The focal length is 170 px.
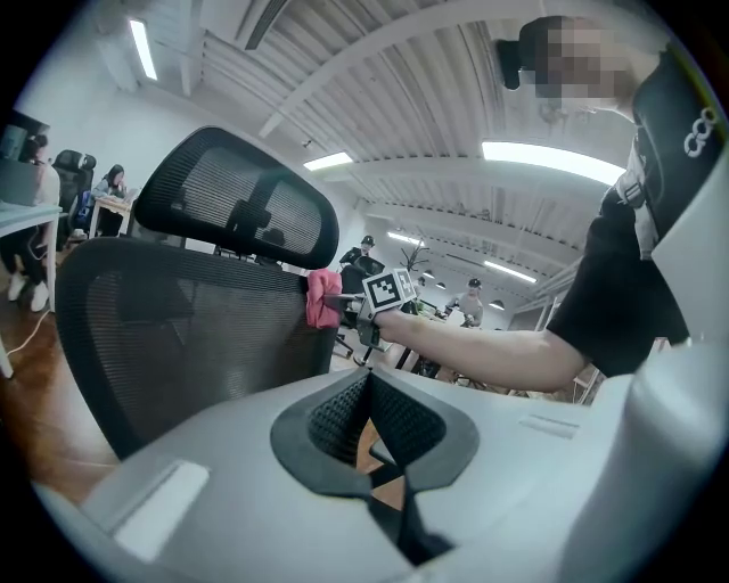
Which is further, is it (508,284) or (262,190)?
(508,284)

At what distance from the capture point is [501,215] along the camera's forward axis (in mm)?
2533

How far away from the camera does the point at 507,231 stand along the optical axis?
267.6 centimetres

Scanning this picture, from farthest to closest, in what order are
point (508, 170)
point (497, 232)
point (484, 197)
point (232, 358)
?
point (497, 232) > point (484, 197) > point (508, 170) > point (232, 358)

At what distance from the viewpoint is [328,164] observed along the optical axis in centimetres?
235.8

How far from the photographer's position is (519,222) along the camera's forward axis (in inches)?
93.73

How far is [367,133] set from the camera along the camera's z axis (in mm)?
2103

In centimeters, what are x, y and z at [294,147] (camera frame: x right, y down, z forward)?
(-152.6, -293.4, 286.2)

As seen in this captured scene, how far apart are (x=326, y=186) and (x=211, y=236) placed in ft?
14.518

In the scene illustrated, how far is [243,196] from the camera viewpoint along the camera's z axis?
20.5cm

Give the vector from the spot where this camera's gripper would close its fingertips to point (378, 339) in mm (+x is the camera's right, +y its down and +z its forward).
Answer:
(15, 54, 234)

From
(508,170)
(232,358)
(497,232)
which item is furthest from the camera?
(497,232)

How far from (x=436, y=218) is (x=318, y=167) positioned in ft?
8.620

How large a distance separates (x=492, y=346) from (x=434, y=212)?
13.111 feet

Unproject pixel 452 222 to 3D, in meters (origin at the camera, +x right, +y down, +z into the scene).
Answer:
(1.815, -1.384, 3.333)

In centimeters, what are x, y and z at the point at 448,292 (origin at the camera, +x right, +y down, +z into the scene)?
(224.8, 13.0, 454.6)

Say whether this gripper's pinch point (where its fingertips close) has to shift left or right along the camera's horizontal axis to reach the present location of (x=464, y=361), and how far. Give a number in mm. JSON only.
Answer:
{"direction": "right", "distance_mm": 153}

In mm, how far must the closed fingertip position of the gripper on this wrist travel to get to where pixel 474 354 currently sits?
223

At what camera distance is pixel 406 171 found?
234.1cm

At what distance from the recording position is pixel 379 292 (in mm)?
312

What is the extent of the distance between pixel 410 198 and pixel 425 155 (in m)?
1.477

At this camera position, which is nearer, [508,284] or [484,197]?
[484,197]

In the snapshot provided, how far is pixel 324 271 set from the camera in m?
0.378

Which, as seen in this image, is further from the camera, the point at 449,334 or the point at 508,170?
the point at 508,170

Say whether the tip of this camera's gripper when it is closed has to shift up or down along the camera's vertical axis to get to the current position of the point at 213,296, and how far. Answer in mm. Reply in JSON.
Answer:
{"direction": "up", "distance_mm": 40}

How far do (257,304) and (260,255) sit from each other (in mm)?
93

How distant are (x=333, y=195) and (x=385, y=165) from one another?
1.909m
